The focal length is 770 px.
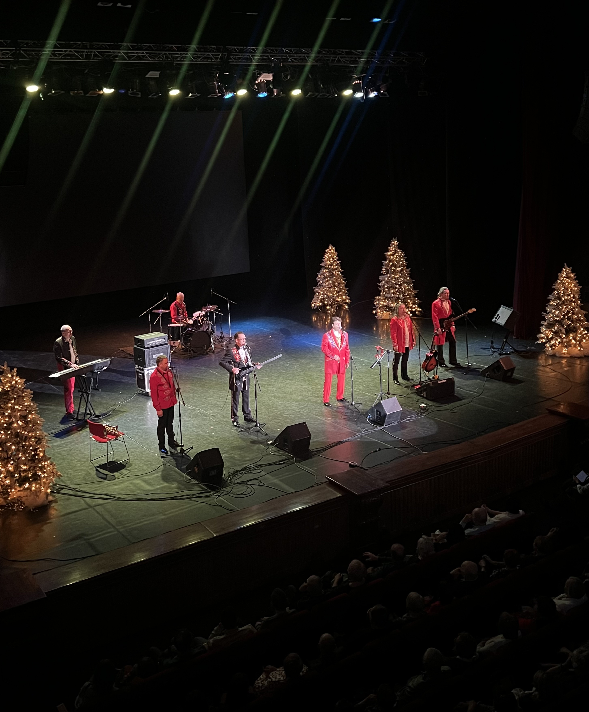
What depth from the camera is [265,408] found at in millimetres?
11195

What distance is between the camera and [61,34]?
1036 centimetres

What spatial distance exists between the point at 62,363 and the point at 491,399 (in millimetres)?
6206

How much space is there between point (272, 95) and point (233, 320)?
199 inches

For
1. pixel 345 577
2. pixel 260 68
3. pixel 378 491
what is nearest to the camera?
pixel 345 577

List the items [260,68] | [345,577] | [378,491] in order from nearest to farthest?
[345,577], [378,491], [260,68]

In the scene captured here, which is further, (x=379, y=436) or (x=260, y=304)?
(x=260, y=304)

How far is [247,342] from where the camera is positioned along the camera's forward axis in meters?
15.1

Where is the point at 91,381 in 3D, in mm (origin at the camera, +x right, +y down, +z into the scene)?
(-2865, 355, 10922)

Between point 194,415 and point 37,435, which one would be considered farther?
point 194,415

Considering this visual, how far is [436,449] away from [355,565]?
3545mm

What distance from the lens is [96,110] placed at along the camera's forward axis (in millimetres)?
15914

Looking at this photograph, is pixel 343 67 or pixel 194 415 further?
pixel 343 67

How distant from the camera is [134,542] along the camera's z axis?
7520 millimetres

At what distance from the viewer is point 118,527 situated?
7.86 m

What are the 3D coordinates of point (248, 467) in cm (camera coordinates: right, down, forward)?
(-55, 132, 920)

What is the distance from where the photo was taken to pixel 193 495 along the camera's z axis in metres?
8.51

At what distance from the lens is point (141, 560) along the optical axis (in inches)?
259

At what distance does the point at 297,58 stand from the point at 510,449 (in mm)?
8423

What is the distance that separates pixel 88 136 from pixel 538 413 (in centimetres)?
1068

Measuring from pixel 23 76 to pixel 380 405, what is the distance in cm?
752

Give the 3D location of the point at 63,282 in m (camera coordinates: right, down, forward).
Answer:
(-4.87, -1.55, 16.34)

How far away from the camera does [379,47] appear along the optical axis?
13727mm
